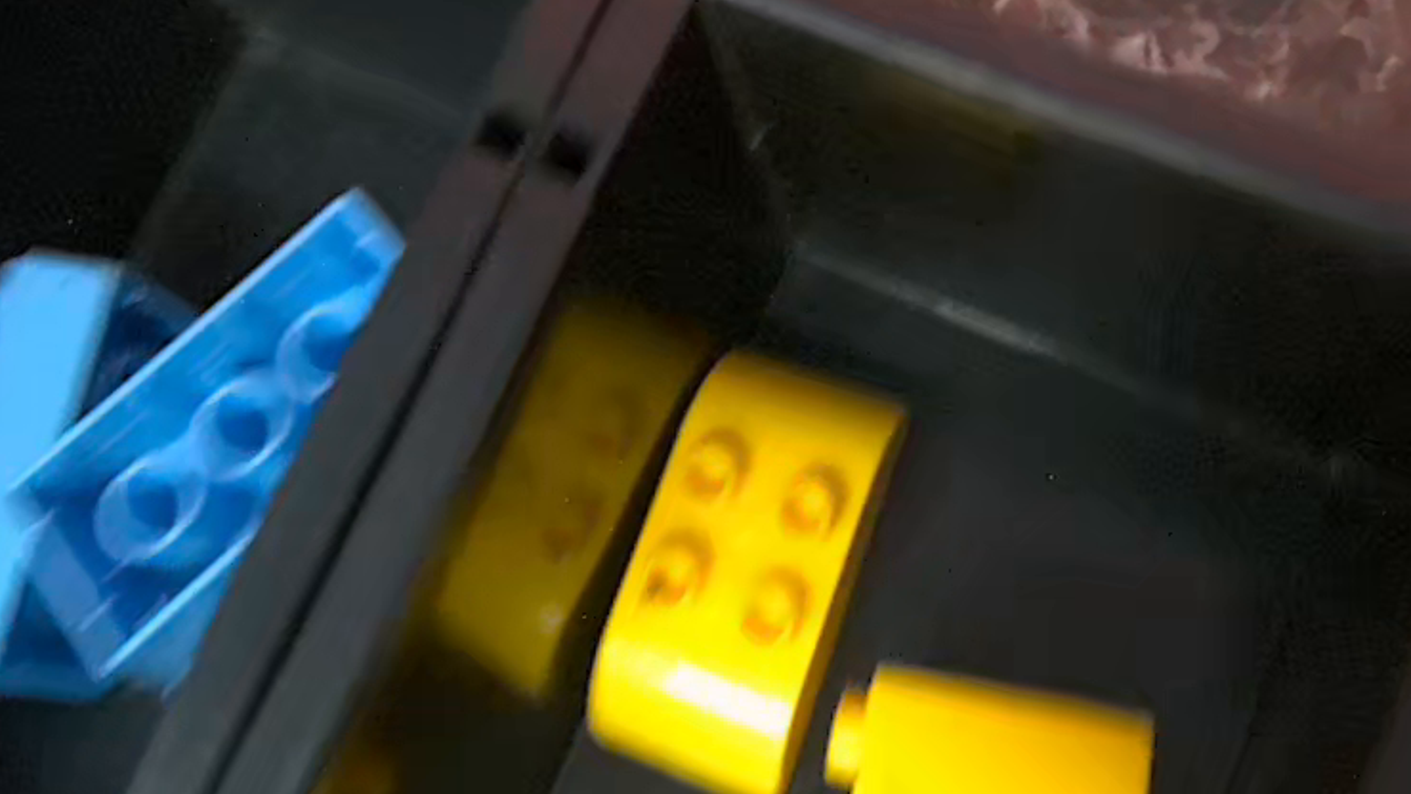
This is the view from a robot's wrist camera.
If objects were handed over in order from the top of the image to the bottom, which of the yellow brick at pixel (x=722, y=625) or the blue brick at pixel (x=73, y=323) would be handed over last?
The yellow brick.
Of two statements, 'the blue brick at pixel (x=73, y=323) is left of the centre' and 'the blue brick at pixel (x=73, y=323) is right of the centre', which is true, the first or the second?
The first.
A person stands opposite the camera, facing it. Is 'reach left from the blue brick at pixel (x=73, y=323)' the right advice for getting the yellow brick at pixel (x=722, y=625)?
Yes.
